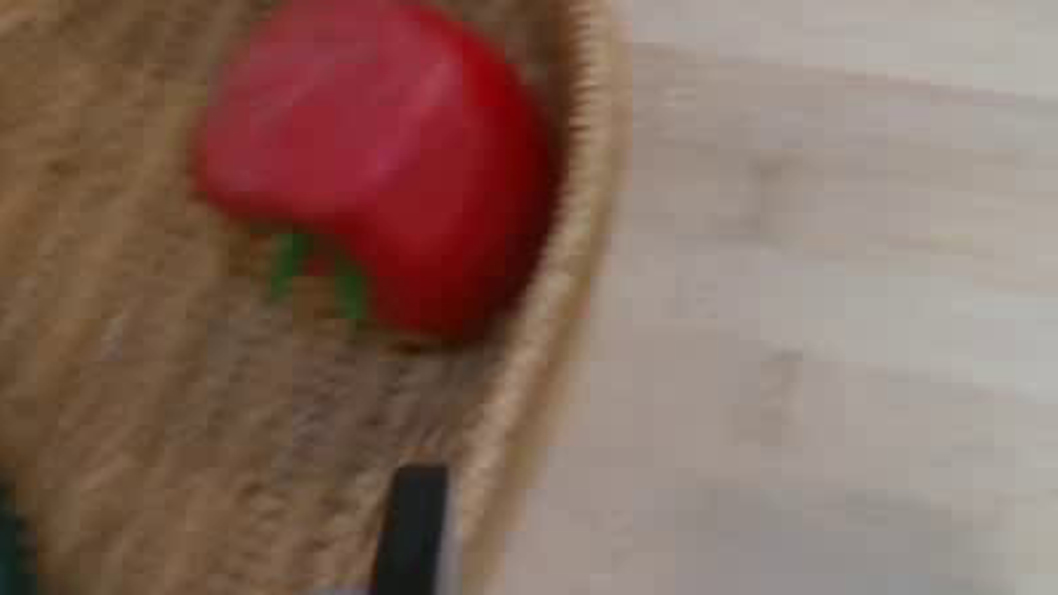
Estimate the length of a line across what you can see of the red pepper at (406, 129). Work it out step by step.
Real size ≈ 6.5 cm
Edges: (308, 268), (474, 34)
Size in the image = sqrt((474 - 308)^2 + (268 - 34)^2) = 287 px
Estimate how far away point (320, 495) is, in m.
0.374
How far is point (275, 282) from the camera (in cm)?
39.0
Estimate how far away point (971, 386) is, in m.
0.354
